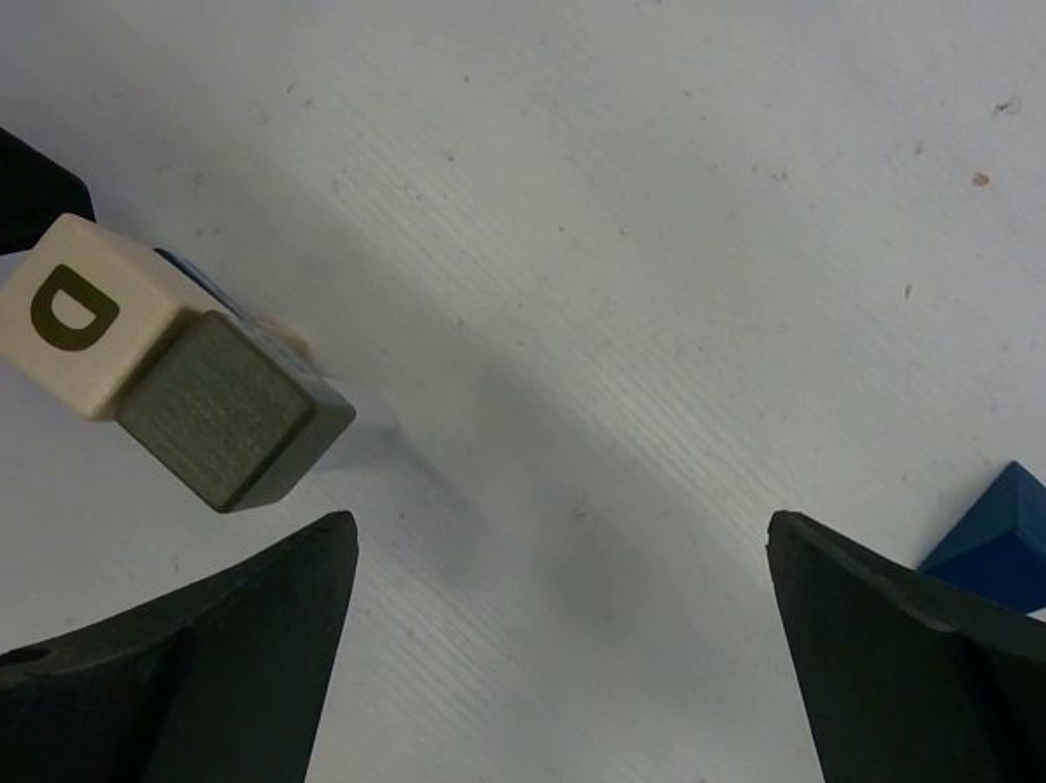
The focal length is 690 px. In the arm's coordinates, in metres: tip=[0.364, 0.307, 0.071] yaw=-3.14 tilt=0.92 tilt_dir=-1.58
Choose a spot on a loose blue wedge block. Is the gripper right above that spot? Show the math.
Loose blue wedge block: pixel (1006, 535)
Going straight down, the gripper lands at: (565, 494)
Error right in the image ≈ 0.135 m
Error up in the image ≈ -0.011 m
Image right, in the arm's axes = (cos(yaw), sin(yaw)) = (cos(-3.14), sin(-3.14)) = (-1.000, -0.002)
Image up, in the arm's axes = (-sin(yaw), cos(yaw)) = (0.002, -1.000)
Move = error right × image right + error up × image up = 0.135 × (-1.000, -0.002) + (-0.011) × (0.002, -1.000) = (-0.135, 0.011) m
Target = tip + move = (0.364, 0.307) + (-0.135, 0.011) = (0.229, 0.318) m
Distance to move = √((-0.135)² + 0.011²) = 0.135 m
Lined up (within 0.02 m)? 0.135 ≥ 0.02, so no
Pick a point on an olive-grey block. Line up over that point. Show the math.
Olive-grey block: pixel (228, 412)
Going straight down, the gripper lands at: (565, 494)
Error right in the image ≈ -0.065 m
Error up in the image ≈ 0.020 m
Image right, in the arm's axes = (cos(yaw), sin(yaw)) = (cos(-3.14), sin(-3.14)) = (-1.000, -0.002)
Image up, in the arm's axes = (-sin(yaw), cos(yaw)) = (0.002, -1.000)
Move = error right × image right + error up × image up = -0.065 × (-1.000, -0.002) + 0.020 × (0.002, -1.000) = (0.065, -0.020) m
Target = tip + move = (0.364, 0.307) + (0.065, -0.020) = (0.429, 0.287) m
Distance to move = √(0.065² + (-0.020)²) = 0.068 m
Lined up before moving (within 0.02 m)? 0.068 ≥ 0.02, so no
